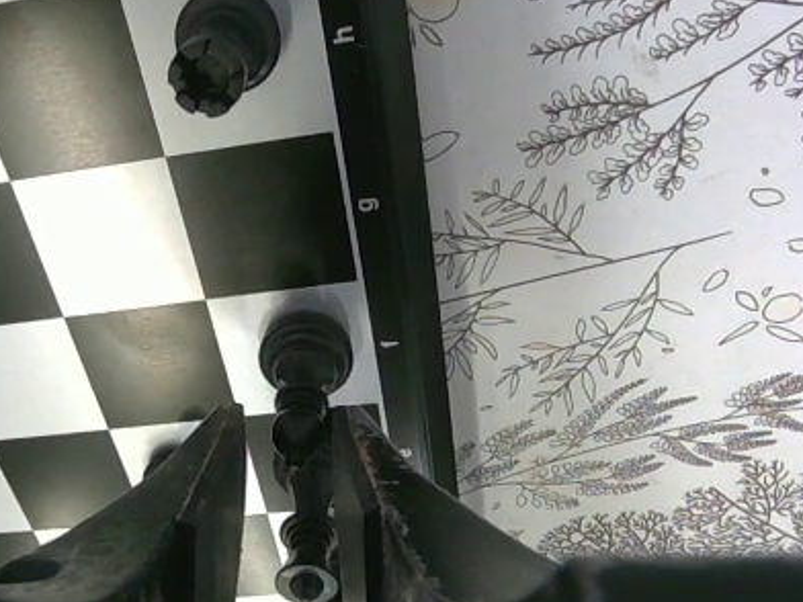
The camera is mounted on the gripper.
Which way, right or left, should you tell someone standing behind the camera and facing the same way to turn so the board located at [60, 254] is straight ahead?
left
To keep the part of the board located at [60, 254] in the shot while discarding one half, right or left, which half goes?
right
